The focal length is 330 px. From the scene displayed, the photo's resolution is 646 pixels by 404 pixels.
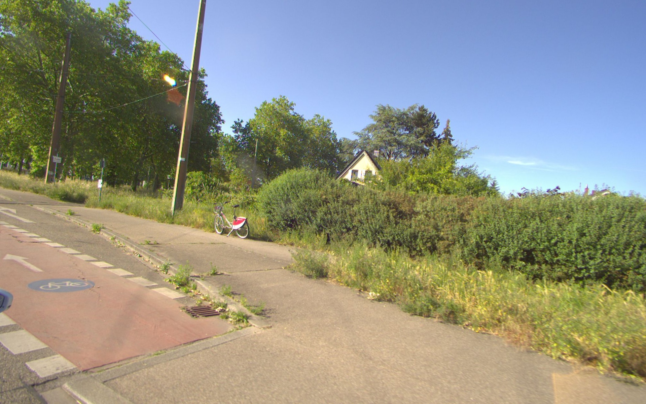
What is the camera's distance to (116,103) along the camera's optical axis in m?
27.1

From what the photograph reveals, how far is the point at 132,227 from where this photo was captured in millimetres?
11140

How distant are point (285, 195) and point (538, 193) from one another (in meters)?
7.36

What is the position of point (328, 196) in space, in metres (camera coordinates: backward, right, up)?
(-10.64, 0.12, 0.44)

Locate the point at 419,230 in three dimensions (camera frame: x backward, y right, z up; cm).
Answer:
(-898, 256, -52)

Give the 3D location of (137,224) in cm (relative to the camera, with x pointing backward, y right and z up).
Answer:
(-1200, -675, -45)

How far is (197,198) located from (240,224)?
10.7 m

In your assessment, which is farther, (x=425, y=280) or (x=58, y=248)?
(x=58, y=248)

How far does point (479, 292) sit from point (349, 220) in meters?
5.35

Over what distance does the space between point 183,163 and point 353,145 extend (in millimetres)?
35377

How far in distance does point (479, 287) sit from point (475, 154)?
33.0ft

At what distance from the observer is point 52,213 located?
13331 millimetres

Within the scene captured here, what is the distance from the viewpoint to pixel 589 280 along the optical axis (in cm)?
695

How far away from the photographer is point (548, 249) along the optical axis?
23.8 feet

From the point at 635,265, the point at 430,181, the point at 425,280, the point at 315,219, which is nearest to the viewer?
the point at 425,280

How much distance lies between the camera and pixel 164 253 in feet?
24.4

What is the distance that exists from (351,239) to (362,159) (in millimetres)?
29529

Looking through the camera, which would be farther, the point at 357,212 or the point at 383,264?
the point at 357,212

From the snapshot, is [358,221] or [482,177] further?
[482,177]

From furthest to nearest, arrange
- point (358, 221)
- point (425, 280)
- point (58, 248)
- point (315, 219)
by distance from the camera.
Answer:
1. point (315, 219)
2. point (358, 221)
3. point (58, 248)
4. point (425, 280)

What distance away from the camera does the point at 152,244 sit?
835 centimetres

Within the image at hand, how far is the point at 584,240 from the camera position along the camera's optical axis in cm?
681

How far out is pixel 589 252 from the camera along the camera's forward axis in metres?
6.83
